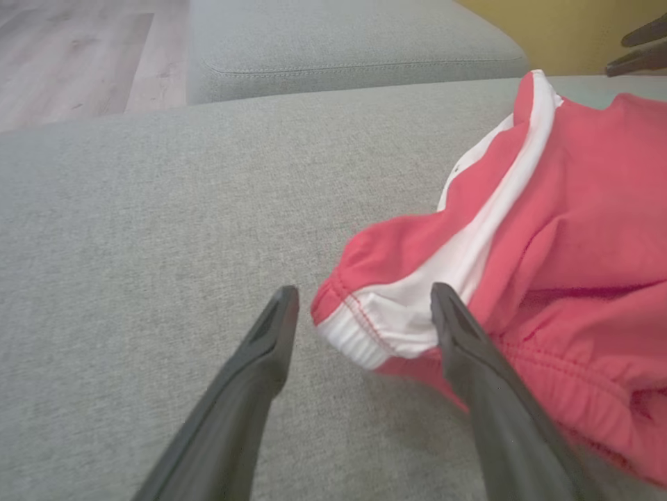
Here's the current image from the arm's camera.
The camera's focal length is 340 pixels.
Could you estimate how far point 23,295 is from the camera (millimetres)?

162

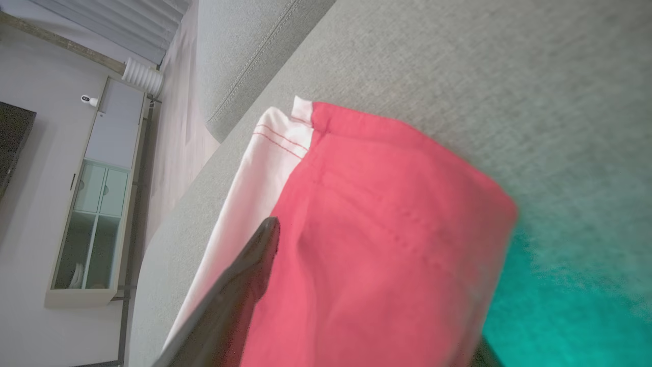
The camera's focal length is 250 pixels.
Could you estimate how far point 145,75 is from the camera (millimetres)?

2653

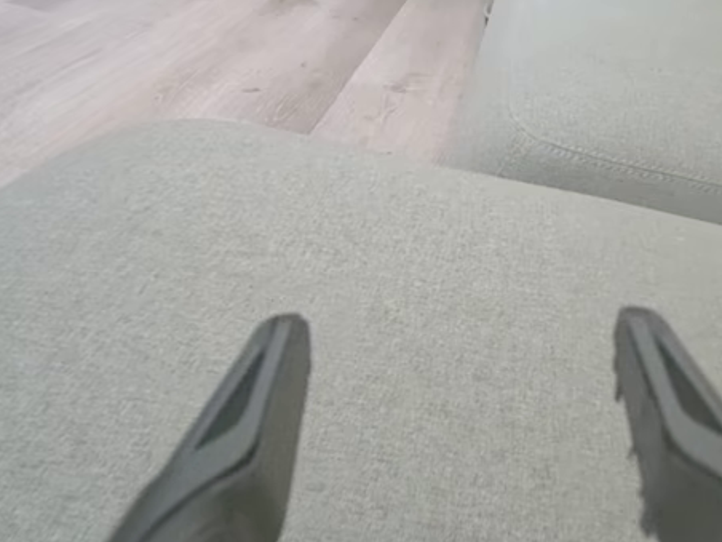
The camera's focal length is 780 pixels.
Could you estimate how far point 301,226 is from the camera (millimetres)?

386

